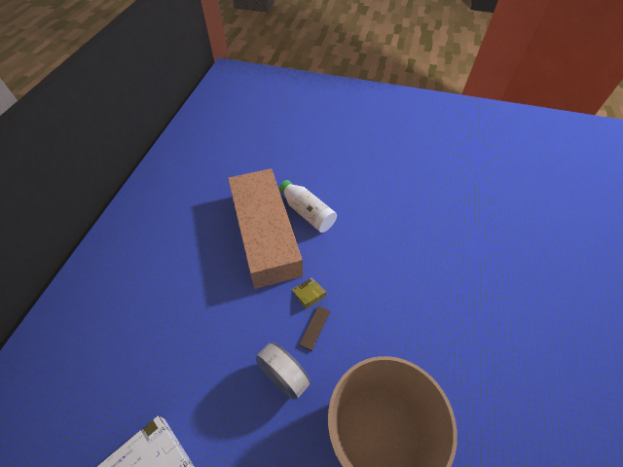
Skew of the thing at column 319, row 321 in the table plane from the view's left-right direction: 65 deg
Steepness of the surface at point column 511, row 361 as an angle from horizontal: 0 deg
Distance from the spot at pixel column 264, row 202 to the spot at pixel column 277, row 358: 30.4 cm
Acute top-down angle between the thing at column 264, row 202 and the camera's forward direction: 17 deg
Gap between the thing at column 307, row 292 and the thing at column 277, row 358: 9.0 cm
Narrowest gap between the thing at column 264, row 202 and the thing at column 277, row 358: 12.0 cm
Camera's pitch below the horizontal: 55 deg
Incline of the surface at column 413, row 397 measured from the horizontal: 77 deg
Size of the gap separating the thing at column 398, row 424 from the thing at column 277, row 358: 4.3 cm
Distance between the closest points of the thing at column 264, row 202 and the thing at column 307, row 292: 1.1 cm
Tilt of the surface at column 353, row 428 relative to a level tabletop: 0 deg
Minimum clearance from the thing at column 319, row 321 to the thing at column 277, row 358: 3.5 cm
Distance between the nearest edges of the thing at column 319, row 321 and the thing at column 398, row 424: 8.7 cm
